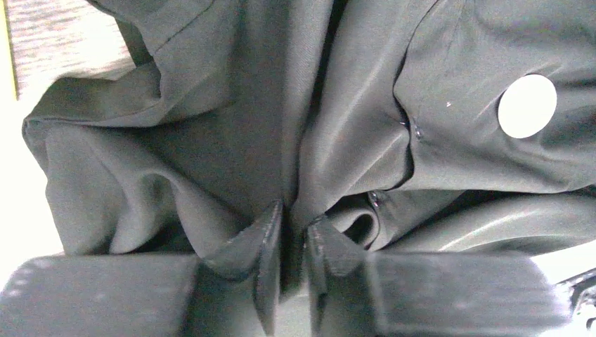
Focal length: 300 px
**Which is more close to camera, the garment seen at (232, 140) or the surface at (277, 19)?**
The surface at (277, 19)

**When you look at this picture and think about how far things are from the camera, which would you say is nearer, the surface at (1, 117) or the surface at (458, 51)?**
The surface at (1, 117)

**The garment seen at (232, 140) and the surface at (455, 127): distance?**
15 centimeters

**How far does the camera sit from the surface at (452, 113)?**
20 centimeters

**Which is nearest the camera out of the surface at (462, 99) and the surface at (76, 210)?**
The surface at (76, 210)

